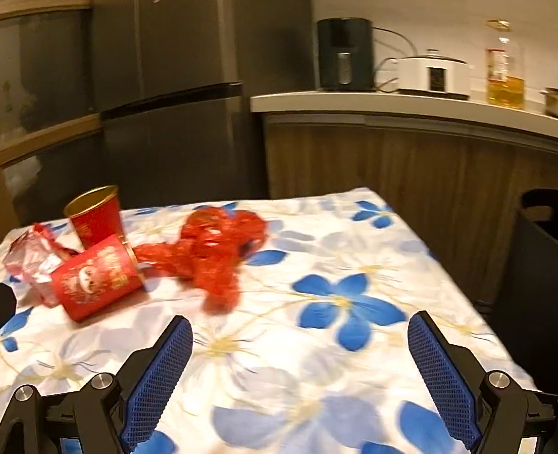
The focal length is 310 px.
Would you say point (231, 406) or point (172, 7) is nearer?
point (231, 406)

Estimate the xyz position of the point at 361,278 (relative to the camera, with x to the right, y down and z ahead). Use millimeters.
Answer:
(81, 51, 295)

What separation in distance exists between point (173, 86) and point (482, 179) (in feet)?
3.091

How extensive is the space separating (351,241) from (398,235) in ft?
0.209

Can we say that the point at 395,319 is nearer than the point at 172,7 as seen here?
Yes

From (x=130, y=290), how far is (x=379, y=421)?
232mm

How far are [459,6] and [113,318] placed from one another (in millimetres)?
1484

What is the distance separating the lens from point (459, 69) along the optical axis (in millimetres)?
797

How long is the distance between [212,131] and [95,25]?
81.9cm

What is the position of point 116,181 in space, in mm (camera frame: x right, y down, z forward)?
(-714, -201, 1210)

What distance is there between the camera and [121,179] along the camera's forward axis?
118.2 cm

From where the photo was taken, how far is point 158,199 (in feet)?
3.616

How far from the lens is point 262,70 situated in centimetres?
91.6

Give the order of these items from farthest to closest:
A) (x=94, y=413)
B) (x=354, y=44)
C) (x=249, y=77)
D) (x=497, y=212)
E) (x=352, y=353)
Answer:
(x=354, y=44) → (x=249, y=77) → (x=497, y=212) → (x=352, y=353) → (x=94, y=413)

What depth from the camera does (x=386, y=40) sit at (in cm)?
108.2

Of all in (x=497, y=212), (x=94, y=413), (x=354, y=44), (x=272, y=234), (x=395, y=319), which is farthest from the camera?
(x=354, y=44)

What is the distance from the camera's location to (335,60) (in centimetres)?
98.2

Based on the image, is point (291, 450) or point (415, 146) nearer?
point (291, 450)

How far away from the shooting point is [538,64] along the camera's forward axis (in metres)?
0.799

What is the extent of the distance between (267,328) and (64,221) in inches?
19.90

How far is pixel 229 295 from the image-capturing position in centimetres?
24.1

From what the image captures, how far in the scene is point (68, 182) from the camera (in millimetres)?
1143

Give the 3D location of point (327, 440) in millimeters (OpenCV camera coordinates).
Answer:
(26, 120, 142)
